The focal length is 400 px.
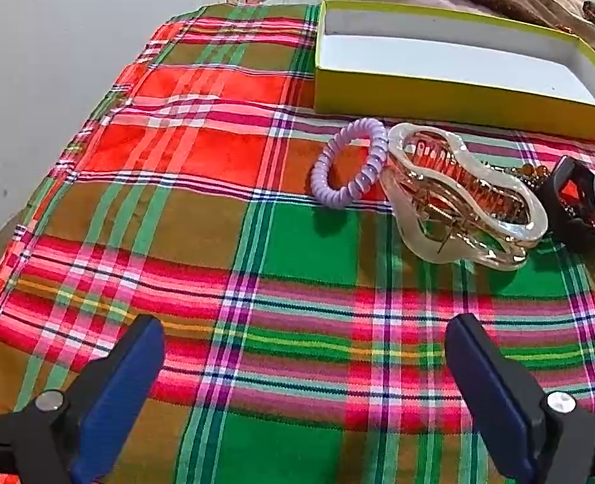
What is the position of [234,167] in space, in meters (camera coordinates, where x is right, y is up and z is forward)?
(-0.036, 0.041, 0.221)

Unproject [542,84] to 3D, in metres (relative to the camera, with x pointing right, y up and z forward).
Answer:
(0.220, 0.137, 0.289)

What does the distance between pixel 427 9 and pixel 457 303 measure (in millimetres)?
293

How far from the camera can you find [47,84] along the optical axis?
0.708 meters

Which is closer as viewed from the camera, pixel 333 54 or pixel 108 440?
pixel 108 440

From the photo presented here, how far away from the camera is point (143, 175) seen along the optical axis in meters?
0.216

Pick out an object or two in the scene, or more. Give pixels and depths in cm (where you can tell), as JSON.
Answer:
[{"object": "yellow box", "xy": [470, 101], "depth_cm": 23.4}, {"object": "purple coil hair tie", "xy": [350, 161]}, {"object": "plaid cloth", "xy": [242, 282], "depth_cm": 17.8}]

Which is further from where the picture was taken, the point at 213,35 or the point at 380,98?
the point at 213,35

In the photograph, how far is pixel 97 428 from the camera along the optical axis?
0.070 meters

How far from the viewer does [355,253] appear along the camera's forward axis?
187 millimetres

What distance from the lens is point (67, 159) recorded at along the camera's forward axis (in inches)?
9.22

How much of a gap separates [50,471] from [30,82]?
2.949 feet

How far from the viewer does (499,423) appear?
0.075 meters

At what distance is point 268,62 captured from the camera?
303 millimetres

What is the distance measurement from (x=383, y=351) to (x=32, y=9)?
885mm

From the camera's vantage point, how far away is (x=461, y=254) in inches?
6.84

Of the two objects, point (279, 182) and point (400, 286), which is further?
point (279, 182)

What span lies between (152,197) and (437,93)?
0.185m
